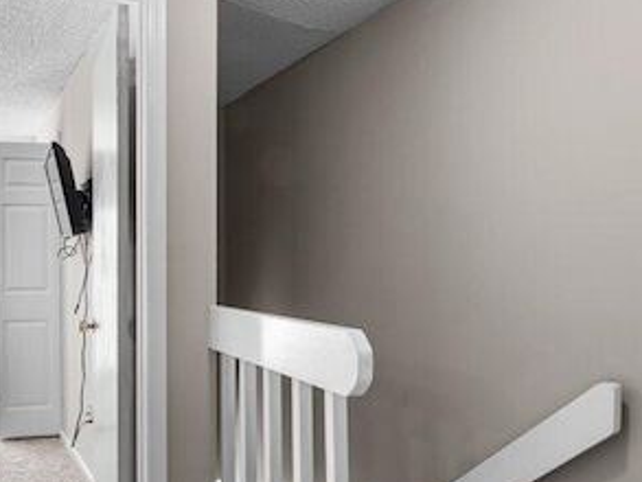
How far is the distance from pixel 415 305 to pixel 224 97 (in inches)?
92.0

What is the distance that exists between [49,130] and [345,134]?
2.81 m

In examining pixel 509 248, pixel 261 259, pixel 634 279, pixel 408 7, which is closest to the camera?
pixel 634 279

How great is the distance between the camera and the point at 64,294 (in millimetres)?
4432

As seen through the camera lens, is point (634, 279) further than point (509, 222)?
No

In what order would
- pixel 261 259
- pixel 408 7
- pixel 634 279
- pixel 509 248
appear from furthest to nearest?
pixel 261 259
pixel 408 7
pixel 509 248
pixel 634 279

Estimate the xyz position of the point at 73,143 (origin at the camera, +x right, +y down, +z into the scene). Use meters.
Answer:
(-1.44, -0.56, 3.89)

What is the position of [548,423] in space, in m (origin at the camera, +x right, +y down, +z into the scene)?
(0.68, 0.54, 1.75)

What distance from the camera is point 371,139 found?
9.17 feet

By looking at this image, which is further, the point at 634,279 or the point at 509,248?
the point at 509,248

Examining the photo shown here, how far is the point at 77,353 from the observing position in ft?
13.0

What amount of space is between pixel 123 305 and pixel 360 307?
1193 millimetres

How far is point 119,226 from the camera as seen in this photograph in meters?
2.00

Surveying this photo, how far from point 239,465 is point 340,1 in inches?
74.2

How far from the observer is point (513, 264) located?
6.59 ft

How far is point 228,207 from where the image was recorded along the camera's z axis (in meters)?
4.38

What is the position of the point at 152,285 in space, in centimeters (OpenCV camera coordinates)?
(-48, 14, 185)

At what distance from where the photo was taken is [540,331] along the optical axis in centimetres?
190

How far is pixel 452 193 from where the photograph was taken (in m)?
2.30

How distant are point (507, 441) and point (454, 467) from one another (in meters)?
0.32

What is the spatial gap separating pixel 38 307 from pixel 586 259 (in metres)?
4.06

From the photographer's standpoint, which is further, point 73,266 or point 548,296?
point 73,266

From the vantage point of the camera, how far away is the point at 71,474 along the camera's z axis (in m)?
3.59
